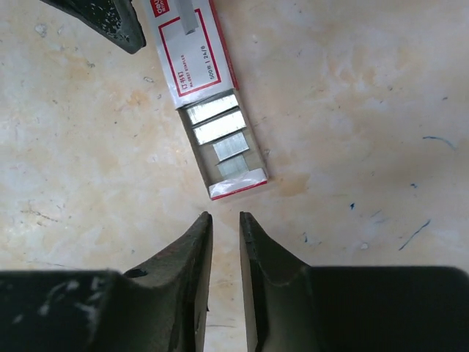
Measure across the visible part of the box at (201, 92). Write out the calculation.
Physical span ≈ 3.9 cm
Endpoints: (173, 101), (236, 81)
Apparent span = sqrt((236 - 173)^2 + (101 - 81)^2) = 66 px
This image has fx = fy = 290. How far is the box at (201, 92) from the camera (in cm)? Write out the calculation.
Depth = focal length * physical span / apparent span = 290 * 3.9 / 66 = 17.1 cm
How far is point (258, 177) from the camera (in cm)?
17.8
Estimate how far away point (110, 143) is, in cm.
19.5
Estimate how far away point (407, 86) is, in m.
0.16
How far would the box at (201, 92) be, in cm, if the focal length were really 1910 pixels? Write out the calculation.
Depth = focal length * physical span / apparent span = 1910 * 3.9 / 66 = 112.9 cm
